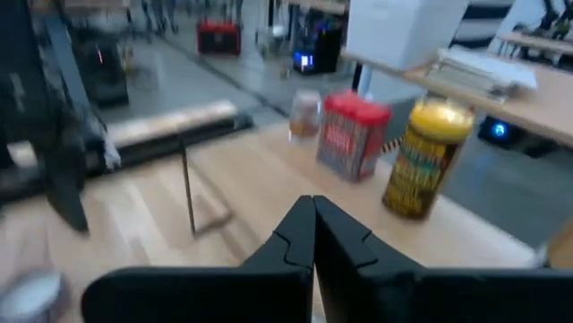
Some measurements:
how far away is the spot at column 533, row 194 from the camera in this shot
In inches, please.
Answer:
67.0 in
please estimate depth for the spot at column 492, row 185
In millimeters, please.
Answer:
1746 mm
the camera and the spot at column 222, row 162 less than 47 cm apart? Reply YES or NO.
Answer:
YES
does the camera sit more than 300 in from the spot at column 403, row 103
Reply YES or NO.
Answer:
NO
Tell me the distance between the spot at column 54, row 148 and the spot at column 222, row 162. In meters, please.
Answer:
0.156 m
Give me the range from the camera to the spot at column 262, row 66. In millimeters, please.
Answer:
3260 mm
